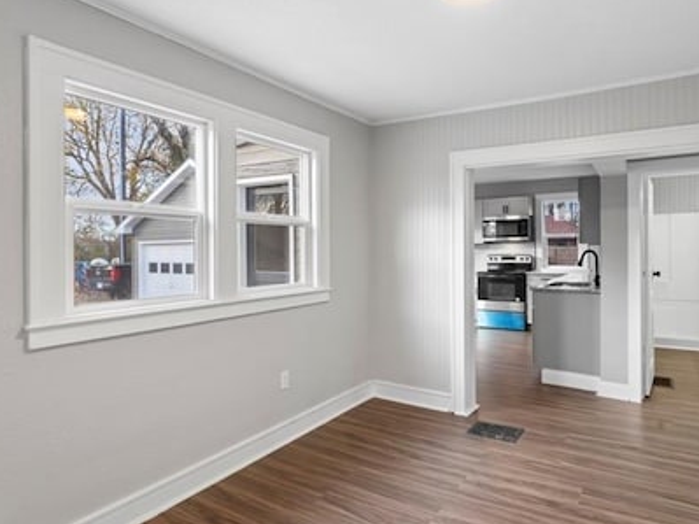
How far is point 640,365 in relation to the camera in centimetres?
380

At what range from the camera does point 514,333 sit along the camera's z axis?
7.04 m

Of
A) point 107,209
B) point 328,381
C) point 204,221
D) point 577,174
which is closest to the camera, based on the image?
point 107,209

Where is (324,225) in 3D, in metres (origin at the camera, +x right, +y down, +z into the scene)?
(-0.18, -0.30, 3.72)

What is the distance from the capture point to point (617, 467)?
2722 mm

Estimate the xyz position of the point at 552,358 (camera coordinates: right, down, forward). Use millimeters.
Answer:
(2091, 984, 4465)

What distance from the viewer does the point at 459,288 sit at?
3.70m

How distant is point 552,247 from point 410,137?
4.72m

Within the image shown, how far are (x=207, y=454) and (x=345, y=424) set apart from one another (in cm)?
115

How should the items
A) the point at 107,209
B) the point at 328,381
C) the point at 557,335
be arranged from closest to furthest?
the point at 107,209 → the point at 328,381 → the point at 557,335

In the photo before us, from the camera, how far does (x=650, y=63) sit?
104 inches

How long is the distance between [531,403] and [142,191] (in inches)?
136

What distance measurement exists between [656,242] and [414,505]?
592cm

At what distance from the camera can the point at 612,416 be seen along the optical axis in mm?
3538

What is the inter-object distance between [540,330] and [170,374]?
3.56m

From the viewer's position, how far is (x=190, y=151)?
2.83 metres

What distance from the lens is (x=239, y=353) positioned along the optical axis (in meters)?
3.01

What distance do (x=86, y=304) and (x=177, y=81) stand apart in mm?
1278

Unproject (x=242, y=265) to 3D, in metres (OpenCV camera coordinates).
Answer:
(-0.70, 0.02, 3.15)

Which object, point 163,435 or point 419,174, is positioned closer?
point 163,435

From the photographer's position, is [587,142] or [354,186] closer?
[587,142]

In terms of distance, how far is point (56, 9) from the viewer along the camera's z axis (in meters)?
2.14
